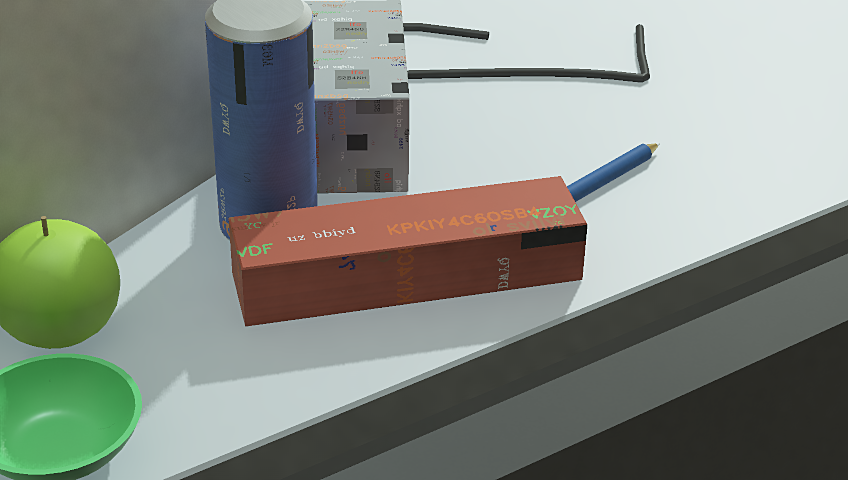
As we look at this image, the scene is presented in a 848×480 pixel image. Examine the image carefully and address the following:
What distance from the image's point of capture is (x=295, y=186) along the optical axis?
2.791ft

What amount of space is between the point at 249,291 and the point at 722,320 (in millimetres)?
438

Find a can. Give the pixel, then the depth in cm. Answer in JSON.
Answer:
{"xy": [262, 106], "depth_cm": 81.5}

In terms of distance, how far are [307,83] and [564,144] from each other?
19.9 centimetres

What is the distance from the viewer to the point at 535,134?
0.972 m

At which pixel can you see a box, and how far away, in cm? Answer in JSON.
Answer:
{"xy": [405, 249], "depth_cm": 81.8}

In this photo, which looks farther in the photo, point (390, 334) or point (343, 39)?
point (343, 39)

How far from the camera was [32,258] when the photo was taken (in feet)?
2.538

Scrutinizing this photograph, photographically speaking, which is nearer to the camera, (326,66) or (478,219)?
(478,219)

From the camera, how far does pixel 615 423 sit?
372 mm

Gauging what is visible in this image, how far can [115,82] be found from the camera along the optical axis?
2.739 feet

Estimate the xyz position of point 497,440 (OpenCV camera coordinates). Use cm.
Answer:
(1.6, 4.5, 36.7)

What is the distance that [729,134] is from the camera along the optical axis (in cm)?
97.5

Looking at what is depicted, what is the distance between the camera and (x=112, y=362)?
0.800 metres

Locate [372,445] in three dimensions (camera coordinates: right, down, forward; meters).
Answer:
(-0.065, 0.259, 2.070)

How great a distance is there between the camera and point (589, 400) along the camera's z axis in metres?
0.378

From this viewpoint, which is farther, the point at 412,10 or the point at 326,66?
the point at 412,10

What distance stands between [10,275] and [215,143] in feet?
0.434

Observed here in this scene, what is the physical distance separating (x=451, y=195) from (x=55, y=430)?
0.775 ft
